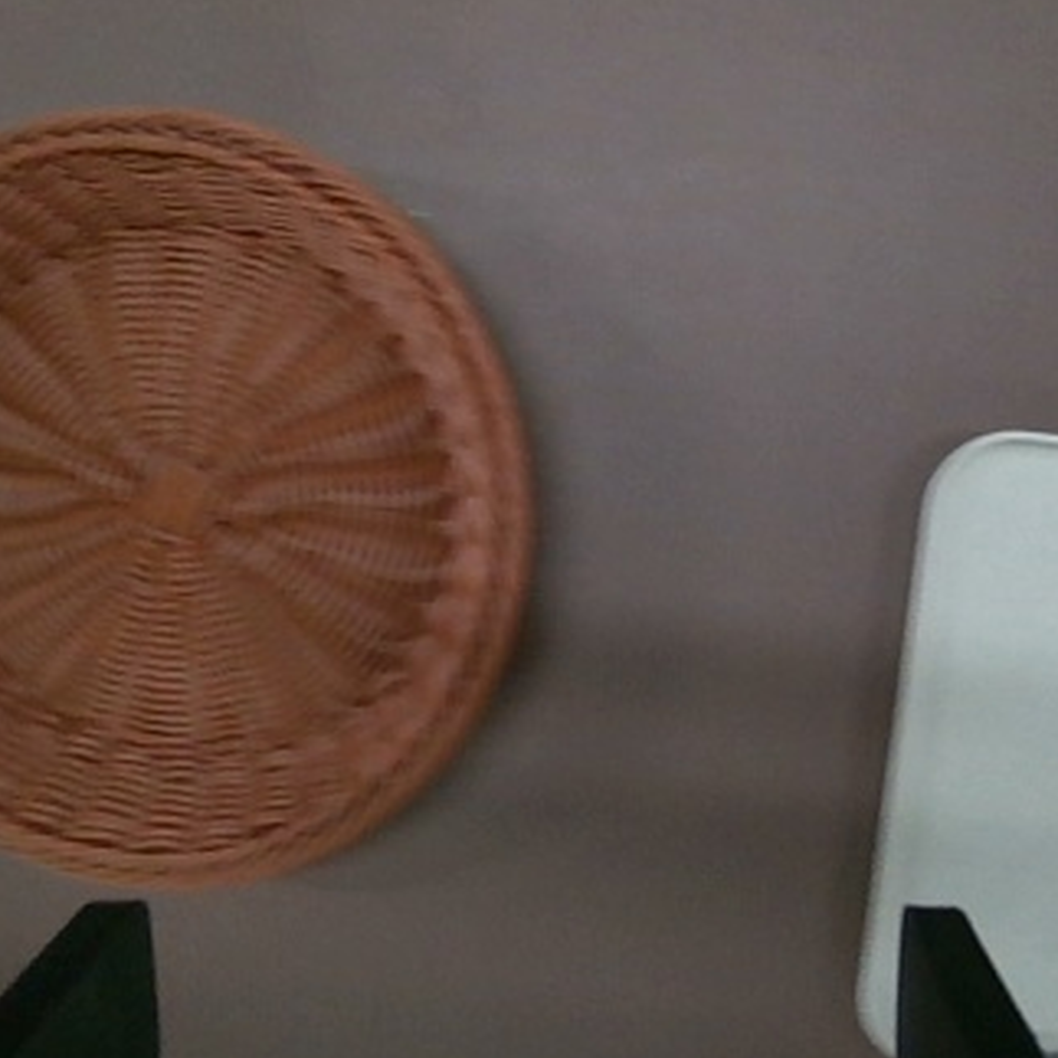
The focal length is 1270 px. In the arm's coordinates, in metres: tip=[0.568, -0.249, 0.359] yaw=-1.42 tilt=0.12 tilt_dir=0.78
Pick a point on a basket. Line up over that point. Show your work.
Basket: pixel (152, 456)
Going straight down, the gripper lands at: (658, 582)
Offset right in the picture ≈ -0.202 m
Offset up in the picture ≈ 0.052 m
Picture right, in the arm's axes = (cos(yaw), sin(yaw)) = (cos(-1.42), sin(-1.42)) = (0.150, -0.989)
Picture up, in the arm's axes = (-sin(yaw), cos(yaw)) = (0.989, 0.150)
Move = offset right * picture right + offset up * picture up = -0.202 * (0.150, -0.989) + 0.052 * (0.989, 0.150) = (0.021, 0.208) m
Goal = tip + move = (0.568, -0.249) + (0.021, 0.208) = (0.589, -0.041) m
Length of the move = sqrt(0.021^2 + 0.208^2) = 0.209 m
Already lined up (within 0.02 m)? 0.209 >= 0.02, so no
